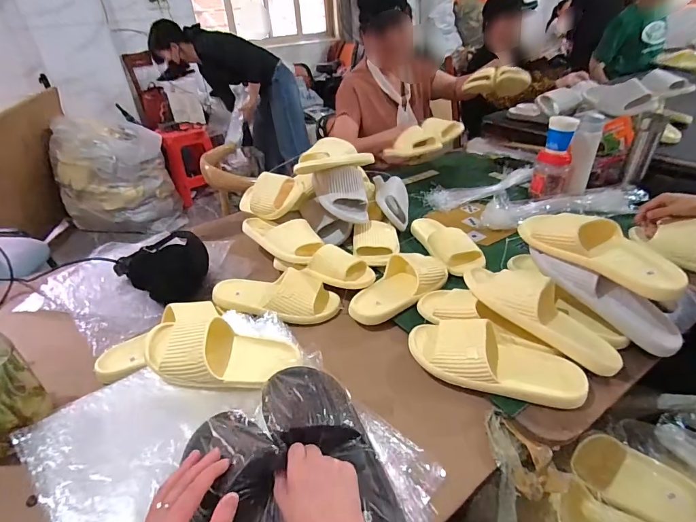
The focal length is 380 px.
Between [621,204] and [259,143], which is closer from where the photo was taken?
[621,204]

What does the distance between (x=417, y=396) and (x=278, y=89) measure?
215.8cm

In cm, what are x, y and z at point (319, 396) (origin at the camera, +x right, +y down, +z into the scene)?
(-3.7, 17.9, 50.3)

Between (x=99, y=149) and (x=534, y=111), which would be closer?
(x=534, y=111)

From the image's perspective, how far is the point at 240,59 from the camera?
219.2 cm

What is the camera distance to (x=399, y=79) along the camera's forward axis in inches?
55.09

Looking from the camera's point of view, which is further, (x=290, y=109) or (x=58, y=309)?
(x=290, y=109)

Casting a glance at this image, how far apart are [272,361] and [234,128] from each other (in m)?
1.886

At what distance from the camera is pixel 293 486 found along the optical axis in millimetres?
397

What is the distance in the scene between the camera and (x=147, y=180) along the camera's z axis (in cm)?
234.5

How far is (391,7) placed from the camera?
1183mm

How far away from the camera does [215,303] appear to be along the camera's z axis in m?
0.744

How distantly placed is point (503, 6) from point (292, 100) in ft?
3.995

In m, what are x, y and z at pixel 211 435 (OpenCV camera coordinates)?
(-0.172, 0.221, 0.483)

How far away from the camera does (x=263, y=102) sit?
7.650ft

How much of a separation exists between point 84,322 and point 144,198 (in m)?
1.865

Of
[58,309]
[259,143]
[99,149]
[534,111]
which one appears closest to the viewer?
[58,309]

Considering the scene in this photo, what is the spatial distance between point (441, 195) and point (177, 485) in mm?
967

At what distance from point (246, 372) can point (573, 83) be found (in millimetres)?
1827

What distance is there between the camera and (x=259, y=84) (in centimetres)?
223.2

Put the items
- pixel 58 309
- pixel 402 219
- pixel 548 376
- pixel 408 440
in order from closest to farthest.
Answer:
pixel 408 440
pixel 548 376
pixel 58 309
pixel 402 219

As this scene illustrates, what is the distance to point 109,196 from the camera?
2.299m

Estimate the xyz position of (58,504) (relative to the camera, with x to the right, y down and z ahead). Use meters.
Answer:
(-0.324, 0.272, 0.427)
